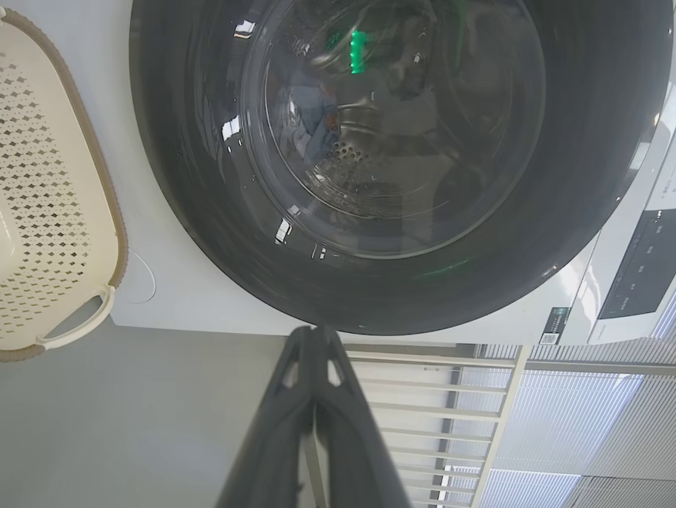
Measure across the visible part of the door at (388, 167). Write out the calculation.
Physical span: about 44.2 cm
Edge pixels: (151, 167), (630, 167)
Apparent span = 630 - 151 = 479 px
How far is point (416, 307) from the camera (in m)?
0.427
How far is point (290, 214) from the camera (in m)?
0.434
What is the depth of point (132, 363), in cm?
66.7
